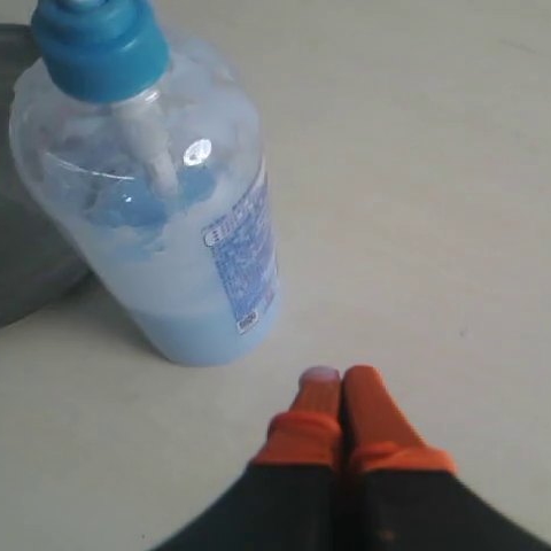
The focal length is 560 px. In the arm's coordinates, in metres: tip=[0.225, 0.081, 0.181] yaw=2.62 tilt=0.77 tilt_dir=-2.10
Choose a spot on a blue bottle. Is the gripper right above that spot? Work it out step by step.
Blue bottle: pixel (136, 142)
Going straight down, the gripper lands at: (325, 468)
Error right in the picture ≈ -0.065 m
Error up in the picture ≈ 0.086 m
Picture right, in the arm's axes = (cos(yaw), sin(yaw)) = (cos(2.62), sin(2.62)) = (-0.867, 0.498)
Picture up, in the arm's axes = (-sin(yaw), cos(yaw)) = (-0.498, -0.867)
Move = error right × picture right + error up × picture up = -0.065 × (-0.867, 0.498) + 0.086 × (-0.498, -0.867) = (0.014, -0.107) m
Goal = tip + move = (0.225, 0.081) + (0.014, -0.107) = (0.239, -0.026) m
Distance to move = √(0.014² + (-0.107)²) = 0.108 m
Lined up (within 0.02 m)? 0.108 ≥ 0.02, so no
